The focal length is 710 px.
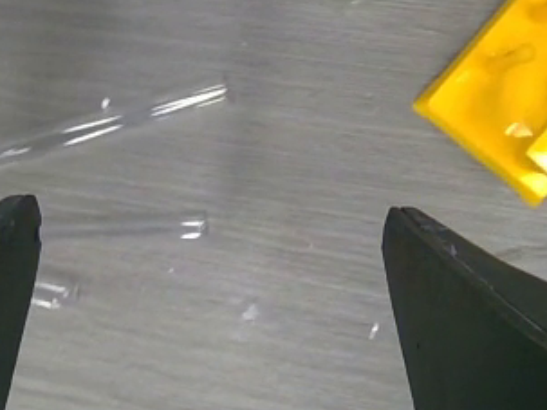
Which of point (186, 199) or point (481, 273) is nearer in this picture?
point (481, 273)

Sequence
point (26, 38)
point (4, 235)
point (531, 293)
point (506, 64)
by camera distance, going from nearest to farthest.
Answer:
point (531, 293), point (4, 235), point (506, 64), point (26, 38)

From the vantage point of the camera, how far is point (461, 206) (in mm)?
368

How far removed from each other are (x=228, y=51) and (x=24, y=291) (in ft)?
0.820

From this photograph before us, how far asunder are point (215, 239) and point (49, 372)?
12.0 centimetres

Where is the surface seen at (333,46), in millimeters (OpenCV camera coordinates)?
(31, -83, 364)

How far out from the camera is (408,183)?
369 millimetres

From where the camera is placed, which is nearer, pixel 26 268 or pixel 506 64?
pixel 26 268

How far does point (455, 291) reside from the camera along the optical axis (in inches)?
4.28

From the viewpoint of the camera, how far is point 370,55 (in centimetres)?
36.4

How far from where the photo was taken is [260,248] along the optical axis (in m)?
0.378

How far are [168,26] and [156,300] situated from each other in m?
0.148

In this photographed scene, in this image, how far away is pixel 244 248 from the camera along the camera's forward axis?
378 mm

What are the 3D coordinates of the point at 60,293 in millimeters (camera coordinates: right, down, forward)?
(-118, 48, 388)

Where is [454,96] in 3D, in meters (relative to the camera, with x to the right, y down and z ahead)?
(0.088, -0.053, 0.348)

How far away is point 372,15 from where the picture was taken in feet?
1.186

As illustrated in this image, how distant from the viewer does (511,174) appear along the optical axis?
1.149ft

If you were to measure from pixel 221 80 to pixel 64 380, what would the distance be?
7.33 inches

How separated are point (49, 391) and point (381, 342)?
183mm

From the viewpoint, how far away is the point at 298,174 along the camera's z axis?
0.372 metres

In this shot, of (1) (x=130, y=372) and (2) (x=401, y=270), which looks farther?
(1) (x=130, y=372)

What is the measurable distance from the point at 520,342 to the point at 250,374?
1.015ft

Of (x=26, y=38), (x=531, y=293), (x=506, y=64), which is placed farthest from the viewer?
(x=26, y=38)
